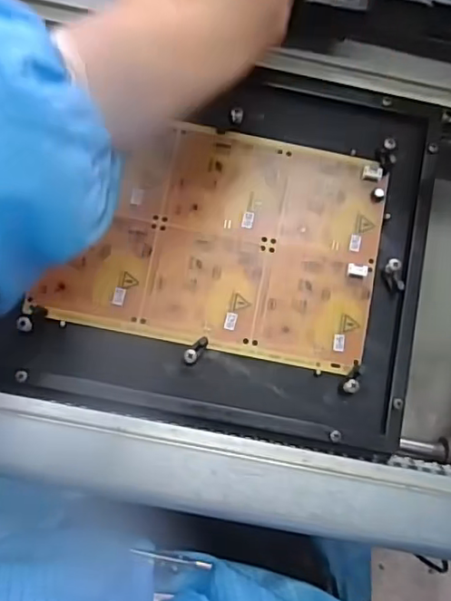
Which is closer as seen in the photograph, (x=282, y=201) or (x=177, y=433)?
(x=177, y=433)

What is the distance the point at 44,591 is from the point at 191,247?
0.21 meters

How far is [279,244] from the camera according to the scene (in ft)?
1.19

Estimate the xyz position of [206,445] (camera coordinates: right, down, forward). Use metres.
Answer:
(-0.011, 0.086, 0.327)

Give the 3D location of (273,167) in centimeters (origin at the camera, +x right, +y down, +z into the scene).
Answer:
(3.2, -8.8, 37.2)

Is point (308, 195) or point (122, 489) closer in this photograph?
point (122, 489)

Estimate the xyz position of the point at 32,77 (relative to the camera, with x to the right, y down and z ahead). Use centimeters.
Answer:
(-7.0, -8.1, 20.4)

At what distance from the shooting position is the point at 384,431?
0.34m

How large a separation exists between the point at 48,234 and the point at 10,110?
0.05 metres

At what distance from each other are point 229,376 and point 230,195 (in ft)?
0.39

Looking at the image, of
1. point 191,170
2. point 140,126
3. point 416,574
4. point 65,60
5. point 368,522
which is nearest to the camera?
point 65,60

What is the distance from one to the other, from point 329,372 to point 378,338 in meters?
0.04

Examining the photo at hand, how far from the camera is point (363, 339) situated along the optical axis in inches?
13.99

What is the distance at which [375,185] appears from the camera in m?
0.37

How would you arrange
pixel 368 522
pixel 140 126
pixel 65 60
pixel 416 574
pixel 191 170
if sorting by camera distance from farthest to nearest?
pixel 416 574 > pixel 191 170 > pixel 368 522 > pixel 140 126 > pixel 65 60

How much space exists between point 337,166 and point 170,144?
4.37 inches

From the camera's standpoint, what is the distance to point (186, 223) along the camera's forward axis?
359 mm

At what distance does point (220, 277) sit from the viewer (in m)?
0.35

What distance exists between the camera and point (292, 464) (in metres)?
0.33

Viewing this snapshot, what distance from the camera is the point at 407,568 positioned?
1.05 m

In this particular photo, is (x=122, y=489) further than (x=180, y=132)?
No

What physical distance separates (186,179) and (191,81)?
0.12 meters

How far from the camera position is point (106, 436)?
1.076 feet
